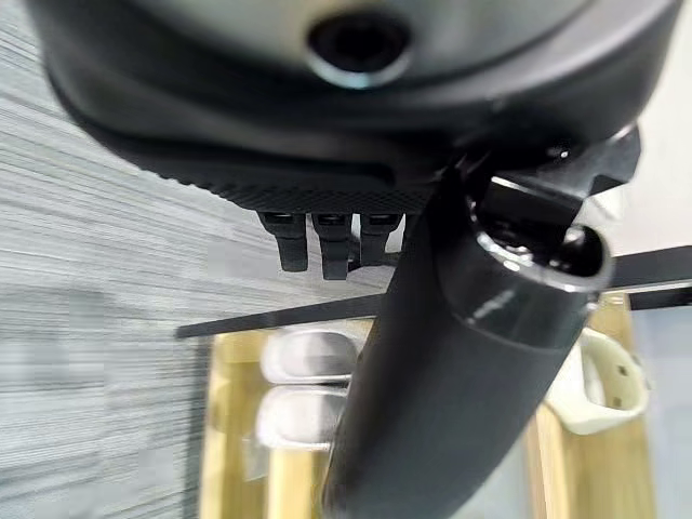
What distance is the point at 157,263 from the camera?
25.12 inches

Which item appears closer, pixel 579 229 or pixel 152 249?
pixel 579 229

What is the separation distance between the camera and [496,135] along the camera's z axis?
5.0cm

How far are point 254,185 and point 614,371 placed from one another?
0.377 m

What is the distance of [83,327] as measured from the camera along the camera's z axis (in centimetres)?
54.4

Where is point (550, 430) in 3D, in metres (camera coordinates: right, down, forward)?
(0.169, 0.141, 0.291)

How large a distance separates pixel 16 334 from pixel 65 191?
238 millimetres

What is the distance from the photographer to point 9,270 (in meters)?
0.483

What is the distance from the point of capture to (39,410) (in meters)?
0.490

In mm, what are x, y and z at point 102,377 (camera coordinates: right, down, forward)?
(-441, 178, 555)

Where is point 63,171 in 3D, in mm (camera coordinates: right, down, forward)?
(-501, -171, 545)

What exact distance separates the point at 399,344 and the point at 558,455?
1.110 feet

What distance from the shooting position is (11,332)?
0.475 meters

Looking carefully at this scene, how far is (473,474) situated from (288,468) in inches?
19.37

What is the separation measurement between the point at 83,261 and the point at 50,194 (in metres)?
0.118

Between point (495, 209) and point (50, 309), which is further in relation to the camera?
point (50, 309)

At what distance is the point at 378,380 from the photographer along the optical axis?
6.2 cm

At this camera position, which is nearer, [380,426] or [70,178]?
[380,426]

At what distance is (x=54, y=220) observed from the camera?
20.88 inches

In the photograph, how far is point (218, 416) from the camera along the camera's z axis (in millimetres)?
608
